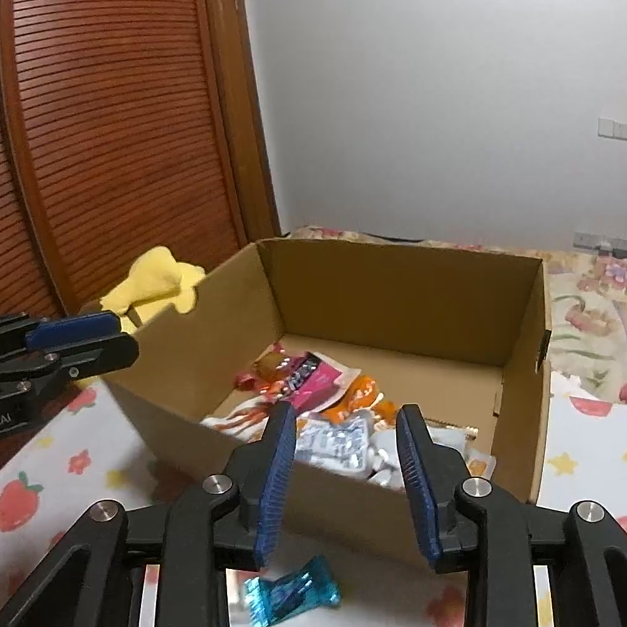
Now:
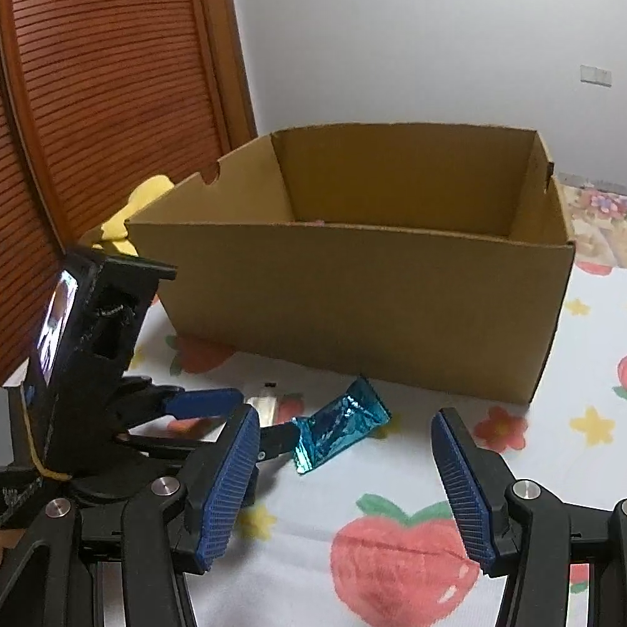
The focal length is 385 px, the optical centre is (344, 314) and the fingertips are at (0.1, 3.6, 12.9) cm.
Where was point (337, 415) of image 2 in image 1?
[291, 589]
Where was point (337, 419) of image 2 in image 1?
[291, 592]
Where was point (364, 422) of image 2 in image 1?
[317, 598]
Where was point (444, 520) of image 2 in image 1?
out of view
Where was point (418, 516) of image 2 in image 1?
out of view
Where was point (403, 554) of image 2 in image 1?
out of view
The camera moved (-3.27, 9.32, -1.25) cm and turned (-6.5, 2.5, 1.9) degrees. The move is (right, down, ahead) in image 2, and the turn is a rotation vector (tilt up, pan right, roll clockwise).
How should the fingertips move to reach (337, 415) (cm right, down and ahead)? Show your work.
In image 1: (291, 589)
Lens distortion: too large to triangulate
Depth ≈ 23.3 cm
Right of the camera ≈ -0.5 cm
Down from the camera ≈ 6.3 cm
From the fingertips = (right, down, depth) - fingertips = (-0.5, 6.3, 23.3) - (0.1, 3.6, 12.9) = (-0.6, 2.7, 10.4) cm
If I closed now, would that point be between the fingertips? no
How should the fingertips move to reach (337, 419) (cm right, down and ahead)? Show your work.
In image 1: (291, 592)
Lens distortion: too large to triangulate
Depth ≈ 23.2 cm
Right of the camera ≈ -0.4 cm
Down from the camera ≈ 6.5 cm
From the fingertips = (right, down, depth) - fingertips = (-0.4, 6.5, 23.2) - (0.1, 3.6, 12.9) = (-0.5, 2.9, 10.3) cm
If I closed now, would that point be between the fingertips? no
